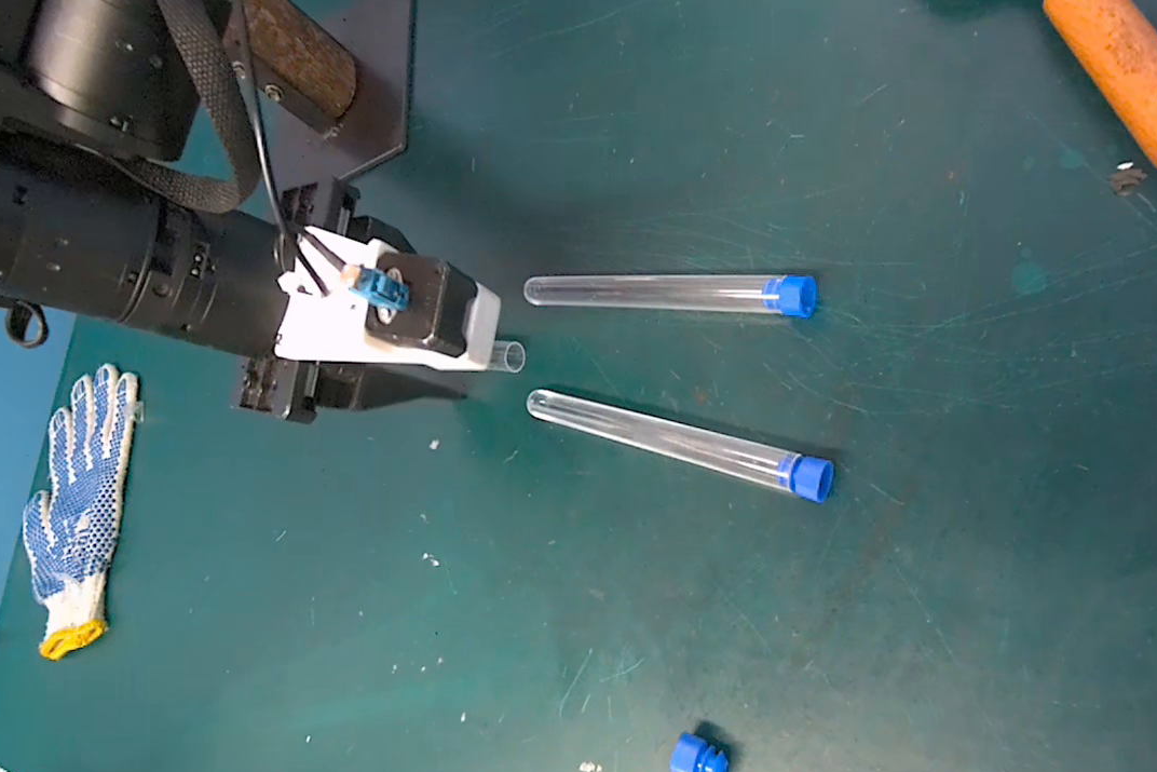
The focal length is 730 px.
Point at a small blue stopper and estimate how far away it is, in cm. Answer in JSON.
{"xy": [700, 763], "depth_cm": 29.0}
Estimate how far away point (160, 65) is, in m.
0.254
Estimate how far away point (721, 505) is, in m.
0.318
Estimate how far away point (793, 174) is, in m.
0.334
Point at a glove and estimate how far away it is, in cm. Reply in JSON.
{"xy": [75, 515], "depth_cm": 58.5}
